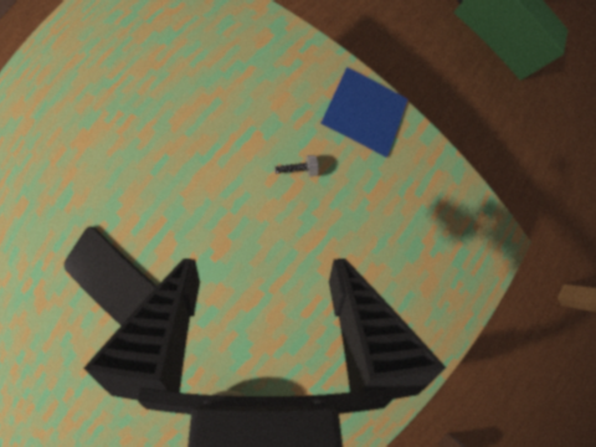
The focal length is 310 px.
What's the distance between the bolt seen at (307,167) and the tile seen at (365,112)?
107 millimetres
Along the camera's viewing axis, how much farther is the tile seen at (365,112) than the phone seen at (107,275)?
54 millimetres
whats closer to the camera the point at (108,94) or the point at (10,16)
the point at (108,94)
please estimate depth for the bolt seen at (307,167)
332 millimetres
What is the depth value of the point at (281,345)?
334 millimetres
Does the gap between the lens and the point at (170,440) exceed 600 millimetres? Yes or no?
no
